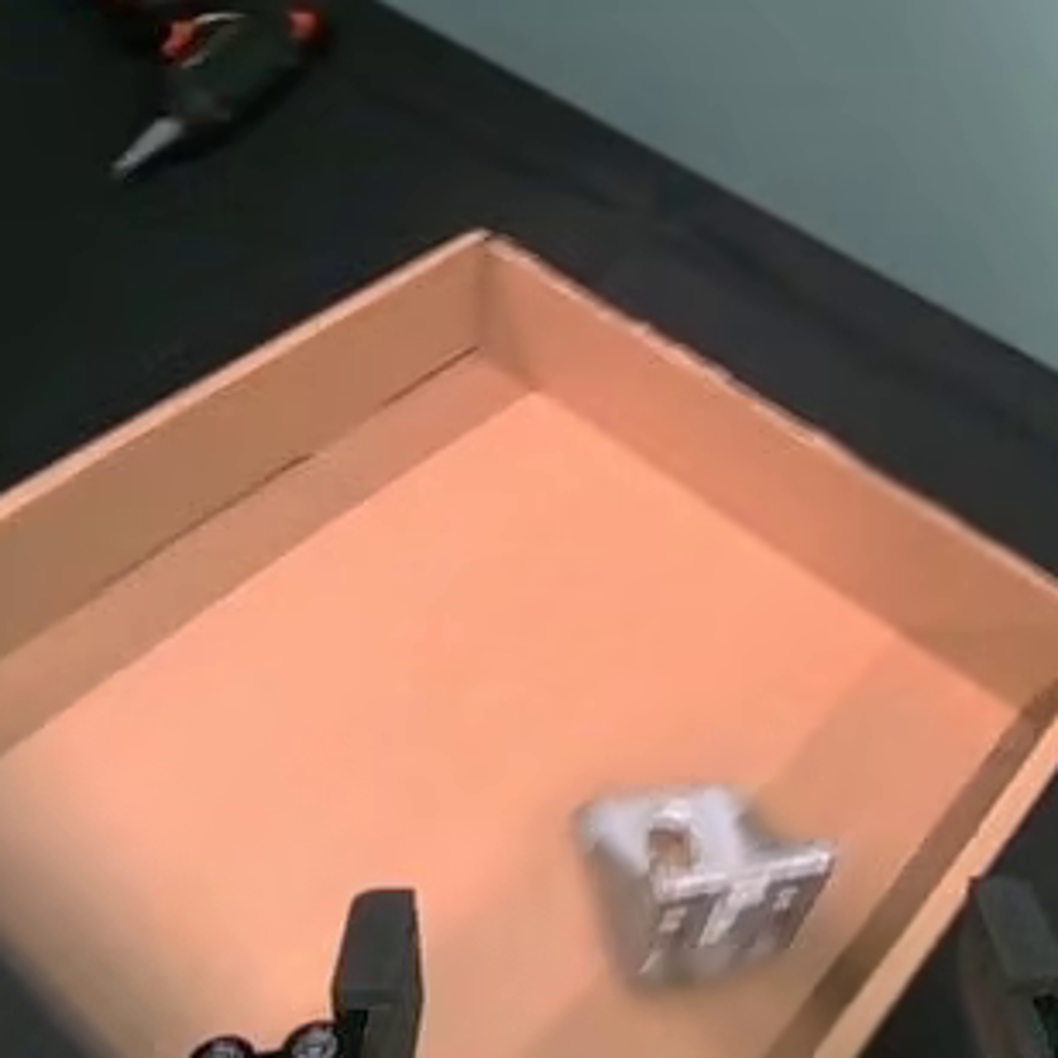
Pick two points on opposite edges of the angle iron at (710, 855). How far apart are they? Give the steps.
True span ~ 3.8 cm
Opposite edges: (688, 791), (747, 963)
Span in pixels = sqrt((747 - 688)**2 + (963 - 791)**2) = 182 px
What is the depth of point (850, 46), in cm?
73.4
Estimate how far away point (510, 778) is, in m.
0.30
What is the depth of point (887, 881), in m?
0.29
